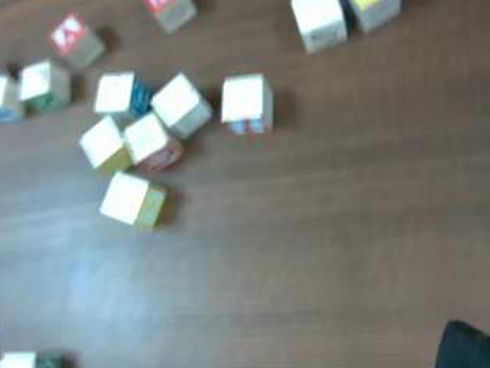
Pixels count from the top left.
**Question:** Suppose the cream cube located at column 181, row 106 is moved to where the plain-faced cube located at column 313, row 3 now sits. Which way does it go in the image, right or left?
**Answer:** right

**Question:** If every pixel's x is replaced by the image width minus x, which side of the plain-faced cube located at column 313, row 3 does the cream cube located at column 181, row 106 land on, left or right?
**Answer:** right

**Question:** Scanning this photo from top to bottom, which of the plain-faced cube located at column 313, row 3 or the cream cube located at column 181, row 106 do you reach last?
**Answer:** the cream cube

